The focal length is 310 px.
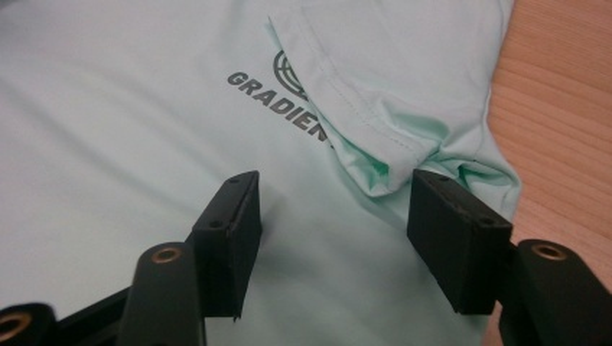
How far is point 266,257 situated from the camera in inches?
4.08

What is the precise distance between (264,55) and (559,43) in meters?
0.15

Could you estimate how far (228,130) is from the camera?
13.1 centimetres

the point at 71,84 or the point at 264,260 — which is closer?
the point at 264,260

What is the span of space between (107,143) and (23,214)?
37 millimetres

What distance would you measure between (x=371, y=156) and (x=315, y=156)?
3.0 centimetres

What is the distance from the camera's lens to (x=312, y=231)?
0.11 meters

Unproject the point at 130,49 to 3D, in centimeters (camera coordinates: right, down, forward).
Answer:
(-9.0, -6.3, 16.0)

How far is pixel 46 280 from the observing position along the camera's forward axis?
0.10m

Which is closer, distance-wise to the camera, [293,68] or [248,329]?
[248,329]

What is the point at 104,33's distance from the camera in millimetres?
168

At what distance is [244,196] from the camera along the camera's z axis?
0.08 metres

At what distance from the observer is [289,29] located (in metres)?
0.16

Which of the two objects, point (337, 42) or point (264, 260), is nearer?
point (264, 260)

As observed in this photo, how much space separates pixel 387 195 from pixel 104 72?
146mm

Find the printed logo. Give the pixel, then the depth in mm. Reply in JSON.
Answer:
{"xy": [279, 101], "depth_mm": 139}

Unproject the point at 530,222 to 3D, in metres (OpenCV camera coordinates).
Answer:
(0.077, 0.017, 0.107)

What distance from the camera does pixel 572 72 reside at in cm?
14.8
